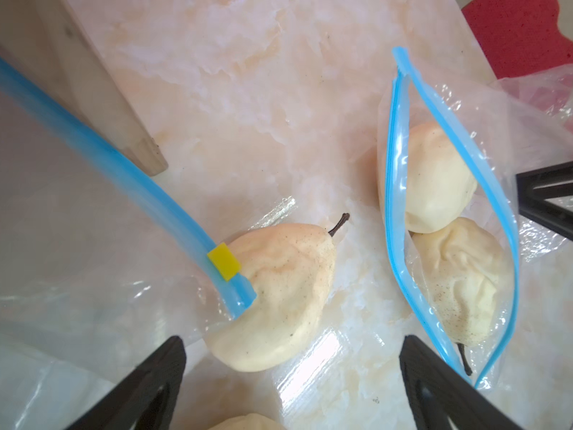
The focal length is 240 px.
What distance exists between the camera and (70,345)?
0.15m

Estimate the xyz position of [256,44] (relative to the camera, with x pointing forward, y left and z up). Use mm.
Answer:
(199, 24, 133)

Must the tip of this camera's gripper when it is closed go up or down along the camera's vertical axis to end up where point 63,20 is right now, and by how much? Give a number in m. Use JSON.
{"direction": "up", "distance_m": 0.089}

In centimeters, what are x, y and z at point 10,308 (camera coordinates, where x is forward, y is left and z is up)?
(14.5, 15.9, -5.0)

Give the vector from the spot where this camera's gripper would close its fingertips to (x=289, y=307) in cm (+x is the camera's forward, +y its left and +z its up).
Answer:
(3.9, 0.2, 0.0)

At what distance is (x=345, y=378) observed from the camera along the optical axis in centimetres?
19.9

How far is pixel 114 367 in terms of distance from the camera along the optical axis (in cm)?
15.6

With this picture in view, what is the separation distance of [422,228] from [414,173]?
47mm

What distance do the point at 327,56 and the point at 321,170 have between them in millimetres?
101

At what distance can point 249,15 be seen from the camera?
19.9cm

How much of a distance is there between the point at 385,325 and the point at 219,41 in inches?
10.38

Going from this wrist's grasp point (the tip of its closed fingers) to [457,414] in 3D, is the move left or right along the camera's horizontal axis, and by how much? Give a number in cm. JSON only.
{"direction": "right", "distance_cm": 4.3}

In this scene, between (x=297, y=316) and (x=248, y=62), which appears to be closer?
(x=297, y=316)

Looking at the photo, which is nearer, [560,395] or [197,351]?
[197,351]

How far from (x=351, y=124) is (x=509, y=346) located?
0.28 metres

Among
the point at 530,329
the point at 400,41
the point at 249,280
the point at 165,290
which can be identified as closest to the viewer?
the point at 249,280

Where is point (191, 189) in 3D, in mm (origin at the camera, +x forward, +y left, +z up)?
(176, 69, 17)

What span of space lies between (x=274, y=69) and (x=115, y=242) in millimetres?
172

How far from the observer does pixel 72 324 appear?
15.2cm

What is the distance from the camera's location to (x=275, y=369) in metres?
0.18

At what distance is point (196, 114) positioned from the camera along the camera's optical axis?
18.1 cm

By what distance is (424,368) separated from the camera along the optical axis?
0.08 metres

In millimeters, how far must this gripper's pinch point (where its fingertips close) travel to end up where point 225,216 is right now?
109

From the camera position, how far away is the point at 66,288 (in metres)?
0.15

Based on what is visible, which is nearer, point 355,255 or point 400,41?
point 355,255

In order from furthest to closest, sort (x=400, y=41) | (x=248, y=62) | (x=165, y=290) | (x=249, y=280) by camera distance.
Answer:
1. (x=400, y=41)
2. (x=248, y=62)
3. (x=165, y=290)
4. (x=249, y=280)

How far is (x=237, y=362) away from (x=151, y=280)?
7.9cm
